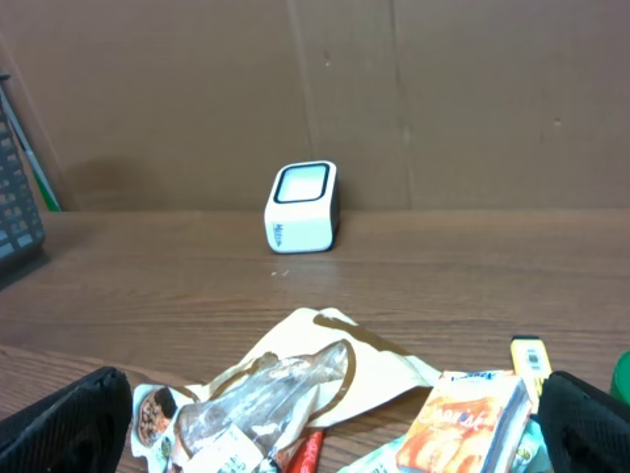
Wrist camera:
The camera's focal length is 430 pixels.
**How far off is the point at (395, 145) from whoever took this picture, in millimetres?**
I'd say 608 millimetres.

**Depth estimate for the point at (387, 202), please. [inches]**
I'd say 25.8 inches.

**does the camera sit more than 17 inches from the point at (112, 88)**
Yes.

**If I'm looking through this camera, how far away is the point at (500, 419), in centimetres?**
22.0 centimetres or so.

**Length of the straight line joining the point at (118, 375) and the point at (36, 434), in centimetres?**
Straight line: 2.6 centimetres.

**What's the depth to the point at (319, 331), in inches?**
It's about 13.9 inches away.

